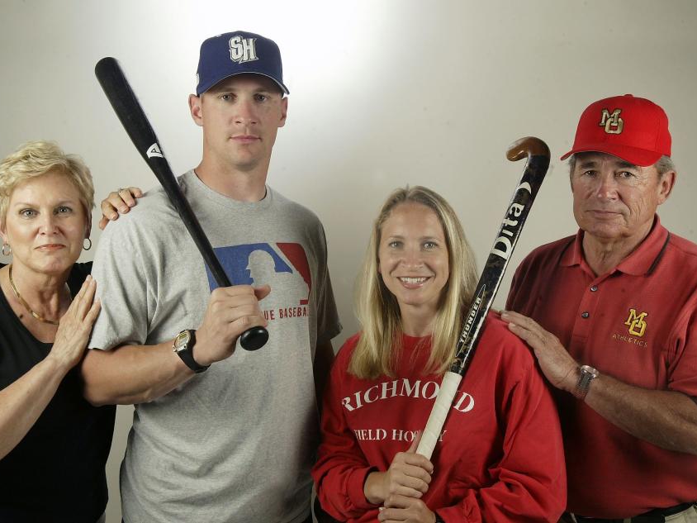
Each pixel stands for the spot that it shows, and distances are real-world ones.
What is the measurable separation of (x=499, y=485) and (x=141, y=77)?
199 centimetres

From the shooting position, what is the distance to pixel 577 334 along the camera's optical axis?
1877 millimetres

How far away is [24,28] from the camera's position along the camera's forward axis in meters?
2.62

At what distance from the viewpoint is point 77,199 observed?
185 centimetres

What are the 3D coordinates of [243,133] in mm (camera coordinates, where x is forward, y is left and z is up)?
(1802, 285, 347)

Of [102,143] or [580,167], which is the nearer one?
[580,167]

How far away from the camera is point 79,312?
1.69m

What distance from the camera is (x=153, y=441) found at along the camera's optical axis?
1806 mm

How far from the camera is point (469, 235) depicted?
104 inches

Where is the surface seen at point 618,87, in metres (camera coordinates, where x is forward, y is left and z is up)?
(2.57, -1.03, 0.66)

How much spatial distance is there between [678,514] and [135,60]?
239cm

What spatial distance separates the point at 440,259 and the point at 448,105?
1.02 metres

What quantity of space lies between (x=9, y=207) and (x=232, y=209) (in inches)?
23.6

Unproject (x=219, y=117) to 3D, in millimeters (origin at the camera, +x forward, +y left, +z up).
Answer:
(1835, 357, 396)

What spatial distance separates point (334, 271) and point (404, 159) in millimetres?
514

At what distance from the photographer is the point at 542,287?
204 cm

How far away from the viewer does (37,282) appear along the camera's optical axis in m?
1.82

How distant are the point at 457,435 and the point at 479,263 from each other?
111 centimetres

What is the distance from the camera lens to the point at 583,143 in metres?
1.87

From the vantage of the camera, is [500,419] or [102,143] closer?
[500,419]

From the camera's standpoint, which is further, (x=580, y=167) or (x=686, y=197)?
(x=686, y=197)
